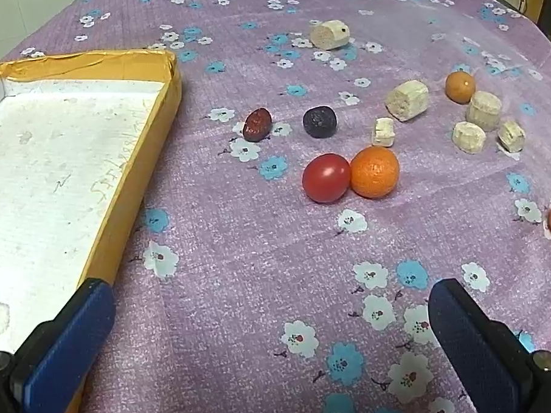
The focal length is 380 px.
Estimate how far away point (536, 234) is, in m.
0.213
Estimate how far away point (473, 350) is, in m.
0.075
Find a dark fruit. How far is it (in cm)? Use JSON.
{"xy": [318, 121], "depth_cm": 27.6}
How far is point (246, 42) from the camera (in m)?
0.412
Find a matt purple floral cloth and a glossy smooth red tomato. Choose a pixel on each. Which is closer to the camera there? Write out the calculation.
Matt purple floral cloth: pixel (274, 393), depth ~ 15.0 cm
Glossy smooth red tomato: pixel (328, 174), depth ~ 22.4 cm
Compare the depths: 15.0 < 22.4
Closer: matt purple floral cloth
